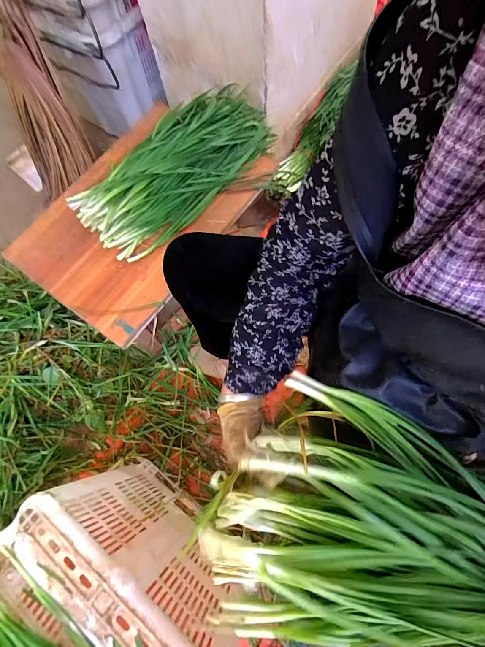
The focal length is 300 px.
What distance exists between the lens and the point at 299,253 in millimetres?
329

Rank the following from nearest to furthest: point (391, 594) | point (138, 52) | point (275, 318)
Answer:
point (391, 594) → point (275, 318) → point (138, 52)

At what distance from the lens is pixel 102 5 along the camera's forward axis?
2.511 ft

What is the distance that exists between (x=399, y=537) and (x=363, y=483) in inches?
2.13

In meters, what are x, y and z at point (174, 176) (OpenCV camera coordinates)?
(-0.136, -0.286, 0.651)

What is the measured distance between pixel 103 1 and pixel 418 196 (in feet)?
3.071

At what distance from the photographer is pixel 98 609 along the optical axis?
1.191ft

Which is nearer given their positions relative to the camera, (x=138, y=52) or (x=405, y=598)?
(x=405, y=598)

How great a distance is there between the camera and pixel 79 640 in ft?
1.154

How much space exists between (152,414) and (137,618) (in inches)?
17.87

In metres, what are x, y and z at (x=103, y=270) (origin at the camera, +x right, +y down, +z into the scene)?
(-0.291, -0.101, 0.654)

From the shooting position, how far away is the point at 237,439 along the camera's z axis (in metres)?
0.362

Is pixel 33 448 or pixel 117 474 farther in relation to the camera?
pixel 33 448

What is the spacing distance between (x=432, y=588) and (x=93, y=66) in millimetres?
1209

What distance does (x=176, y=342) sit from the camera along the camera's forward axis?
2.788ft

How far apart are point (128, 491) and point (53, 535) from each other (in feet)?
0.641

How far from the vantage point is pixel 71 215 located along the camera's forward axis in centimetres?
68.5

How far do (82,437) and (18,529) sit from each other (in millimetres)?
381

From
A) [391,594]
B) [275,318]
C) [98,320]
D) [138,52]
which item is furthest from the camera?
[138,52]

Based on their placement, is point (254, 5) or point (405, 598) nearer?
point (405, 598)

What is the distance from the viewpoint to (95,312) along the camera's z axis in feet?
2.026

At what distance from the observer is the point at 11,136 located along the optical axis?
1062mm

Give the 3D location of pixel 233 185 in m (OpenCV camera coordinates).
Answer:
(-0.020, -0.288, 0.698)
